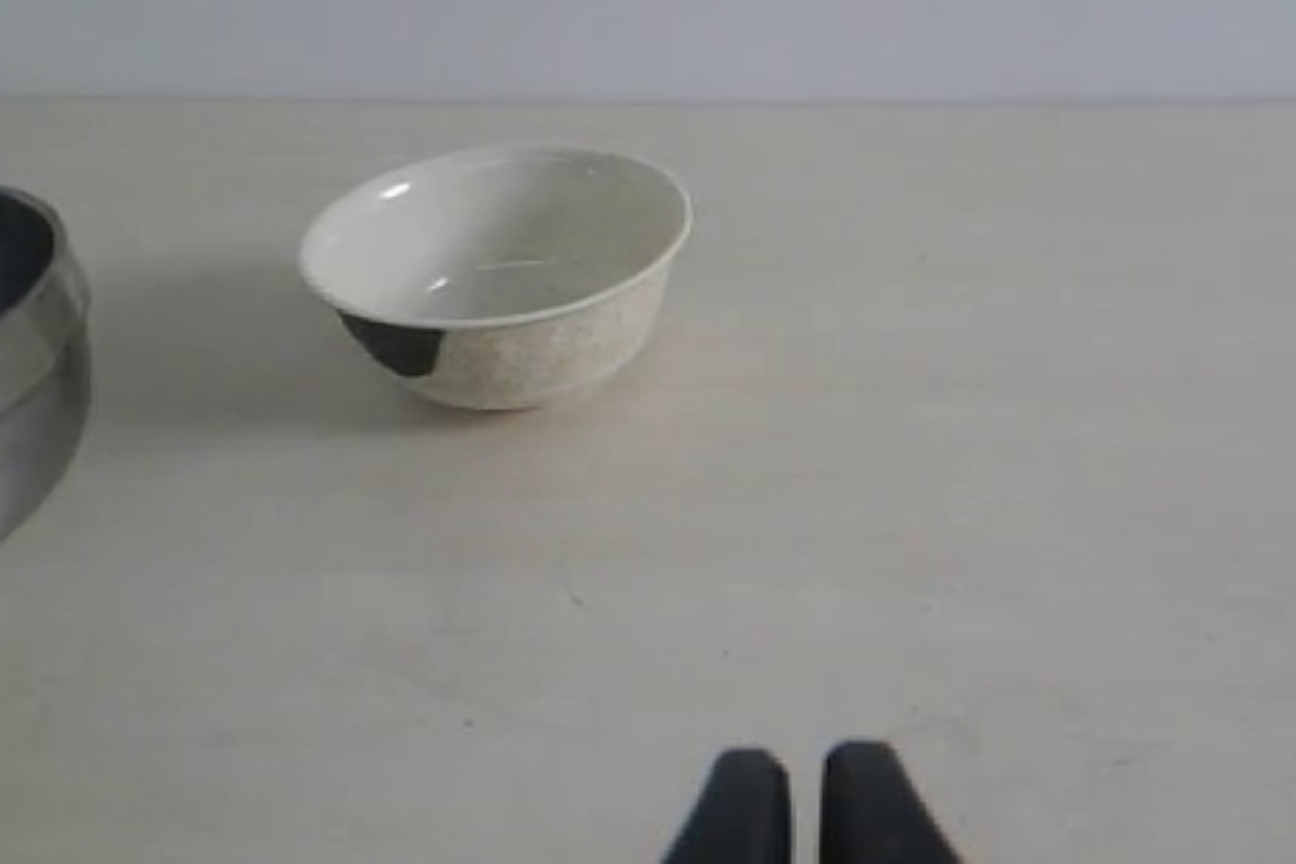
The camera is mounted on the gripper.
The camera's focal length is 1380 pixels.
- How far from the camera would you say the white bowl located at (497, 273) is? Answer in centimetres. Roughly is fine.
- 50 centimetres
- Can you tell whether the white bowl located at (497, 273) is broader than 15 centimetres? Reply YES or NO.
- NO
